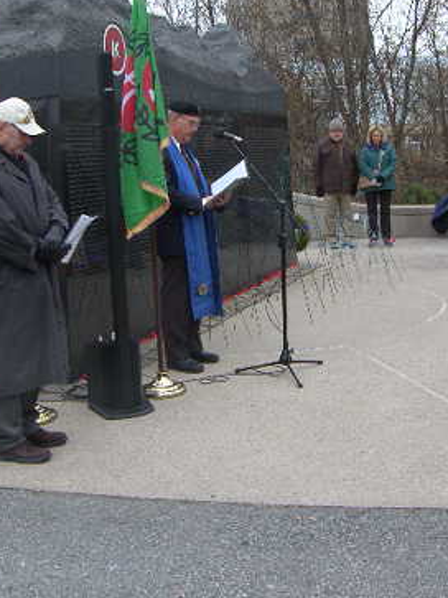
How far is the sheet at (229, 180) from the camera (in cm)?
538.0
